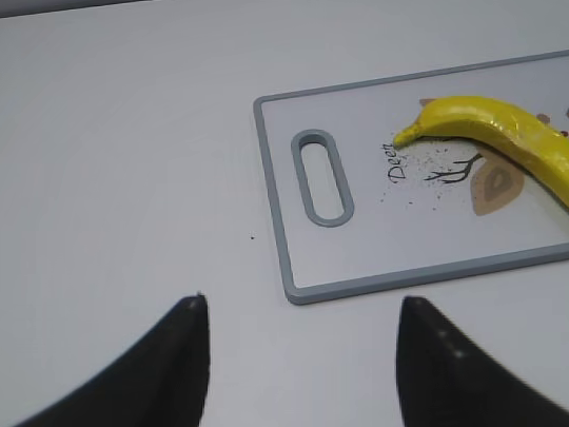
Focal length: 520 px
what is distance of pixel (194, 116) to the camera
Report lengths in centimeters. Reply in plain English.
Roughly 50.0 cm from the viewpoint.
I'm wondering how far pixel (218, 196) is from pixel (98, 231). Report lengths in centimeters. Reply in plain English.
Approximately 10.0 cm.
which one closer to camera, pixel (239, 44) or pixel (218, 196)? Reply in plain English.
Pixel (218, 196) is closest.
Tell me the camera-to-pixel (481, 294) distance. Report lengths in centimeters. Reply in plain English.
Close to 36.9 cm.
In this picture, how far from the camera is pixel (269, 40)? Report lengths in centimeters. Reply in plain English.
That's 56.5 cm.
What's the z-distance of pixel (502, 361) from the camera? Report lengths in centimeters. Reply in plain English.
Its depth is about 34.1 cm.
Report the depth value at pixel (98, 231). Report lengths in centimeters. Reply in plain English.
About 42.4 cm.
